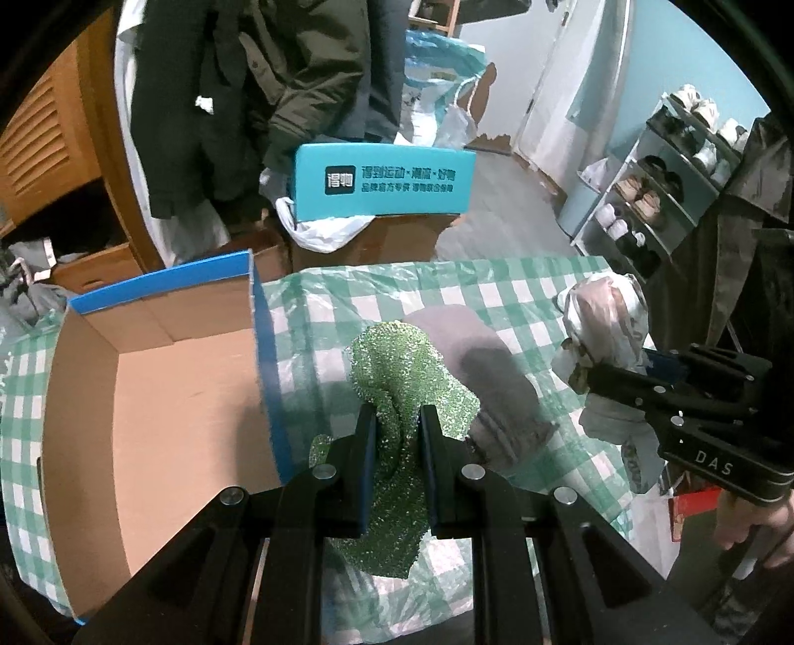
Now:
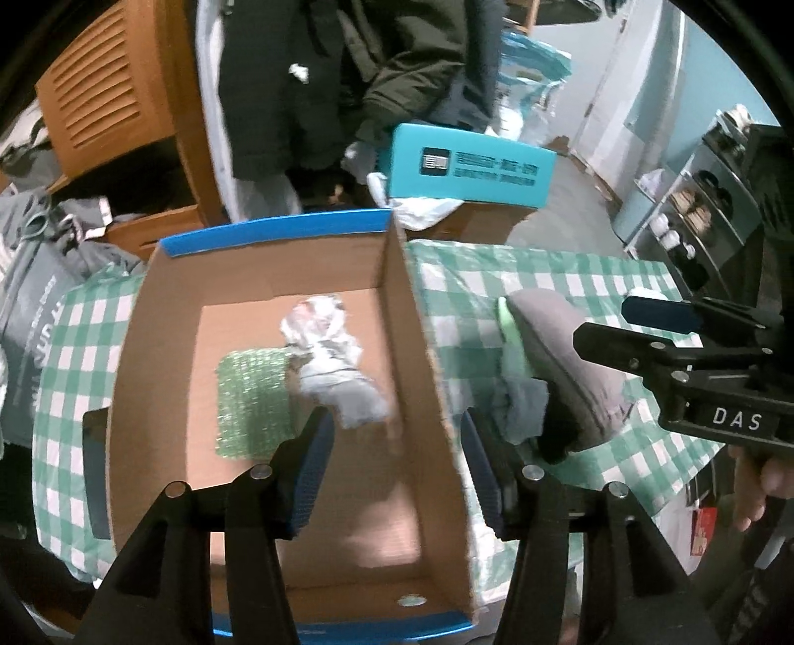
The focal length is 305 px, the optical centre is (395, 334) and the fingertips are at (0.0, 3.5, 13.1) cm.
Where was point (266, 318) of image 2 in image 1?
[170, 362]
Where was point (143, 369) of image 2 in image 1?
[67, 422]
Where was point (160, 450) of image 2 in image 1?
[92, 493]
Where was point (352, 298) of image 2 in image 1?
[238, 338]
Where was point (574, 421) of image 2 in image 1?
[480, 450]
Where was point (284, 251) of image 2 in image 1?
[168, 302]
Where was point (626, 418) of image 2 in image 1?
[540, 445]
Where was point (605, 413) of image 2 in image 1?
[514, 440]
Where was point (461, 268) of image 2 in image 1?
[353, 294]
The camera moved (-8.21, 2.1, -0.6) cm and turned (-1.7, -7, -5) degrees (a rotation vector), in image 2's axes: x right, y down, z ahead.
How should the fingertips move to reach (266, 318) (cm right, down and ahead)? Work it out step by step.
In image 1: (170, 362)
Lens distortion: too large to triangulate
Depth ≈ 30.8 cm
Right of the camera ≈ -13.9 cm
Down from the camera ≈ -1.7 cm
Offset = (right, down, depth) − fingertips = (-13.9, -1.7, 30.8) − (0.0, 3.5, 13.1) = (-13.9, -5.2, 17.7) cm
Between the fingers? no
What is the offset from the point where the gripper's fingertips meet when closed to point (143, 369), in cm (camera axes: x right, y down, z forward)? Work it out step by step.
In image 1: (67, 422)
Lens distortion: too large to triangulate
Depth ≈ 18.5 cm
Right of the camera ≈ -20.6 cm
Down from the camera ≈ 2.9 cm
Offset = (right, down, depth) − fingertips = (-20.6, 2.9, 18.5) − (0.0, 3.5, 13.1) = (-20.6, -0.6, 5.4) cm
Between the fingers? no
